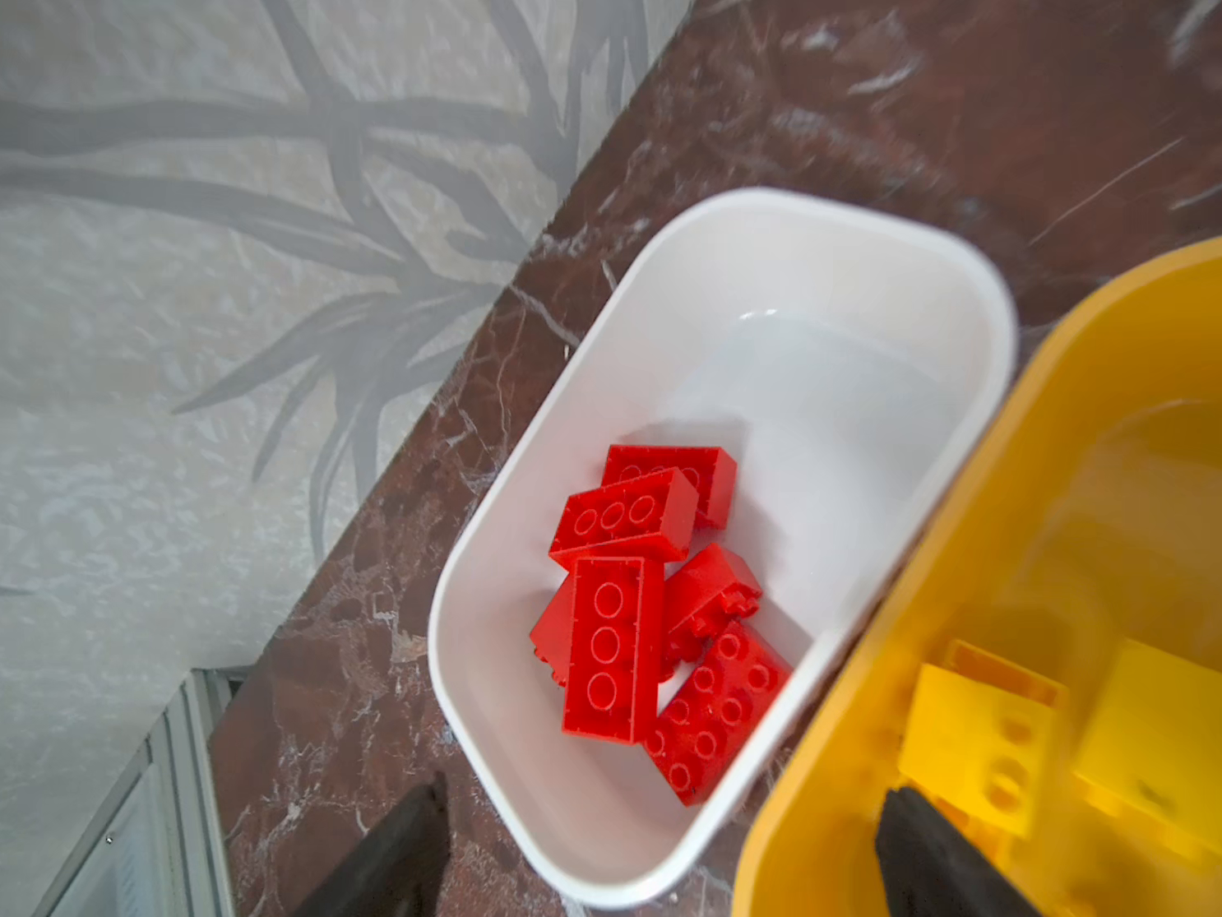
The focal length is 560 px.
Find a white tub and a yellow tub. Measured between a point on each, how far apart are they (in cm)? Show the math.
White tub: at (803, 334), depth ≈ 26.8 cm
Yellow tub: at (1204, 502), depth ≈ 17.6 cm
Offset in the image plane ≈ 12.6 cm
Depth offset = 26.8 - 17.6 = 9.2 cm
Straight-line distance = √(offset in the image plane² + depth offset²) = √(12.6² + 9.2²) = 15.6 cm
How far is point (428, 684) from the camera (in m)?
0.341
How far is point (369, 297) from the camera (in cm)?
43.9
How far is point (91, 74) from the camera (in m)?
0.303
